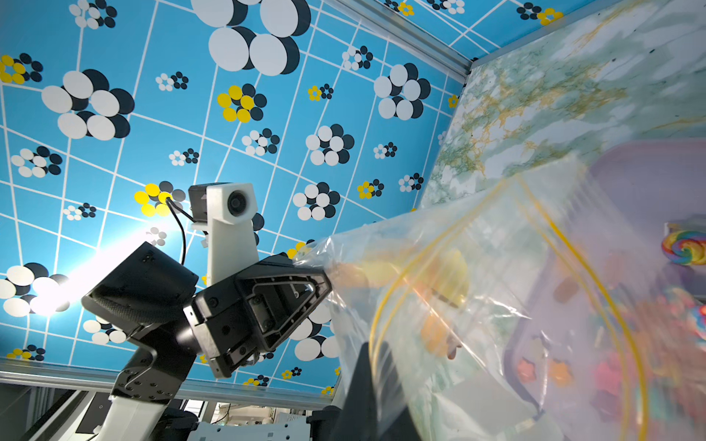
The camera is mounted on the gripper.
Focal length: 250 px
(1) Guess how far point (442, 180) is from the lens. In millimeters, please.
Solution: 555 mm.
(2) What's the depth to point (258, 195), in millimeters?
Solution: 608 mm.
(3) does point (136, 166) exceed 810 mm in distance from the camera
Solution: Nope.
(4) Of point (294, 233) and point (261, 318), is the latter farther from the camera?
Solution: Nope.
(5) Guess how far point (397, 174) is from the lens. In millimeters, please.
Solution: 677 mm.
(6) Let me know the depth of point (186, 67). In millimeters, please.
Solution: 506 mm.
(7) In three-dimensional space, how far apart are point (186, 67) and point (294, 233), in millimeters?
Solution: 404 mm.
